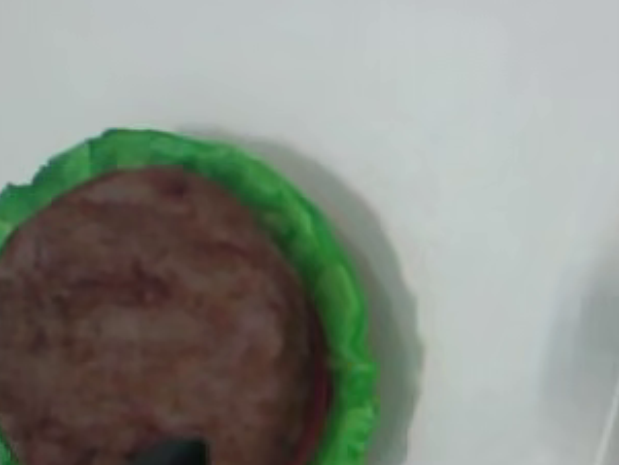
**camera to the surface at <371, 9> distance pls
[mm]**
~266 millimeters

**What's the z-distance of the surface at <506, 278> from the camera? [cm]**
~26.0 centimeters

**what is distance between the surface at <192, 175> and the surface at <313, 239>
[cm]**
~3.3 centimeters

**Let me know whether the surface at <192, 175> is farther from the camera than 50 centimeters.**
no

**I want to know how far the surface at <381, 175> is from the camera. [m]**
~0.270 meters

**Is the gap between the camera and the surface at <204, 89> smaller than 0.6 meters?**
yes

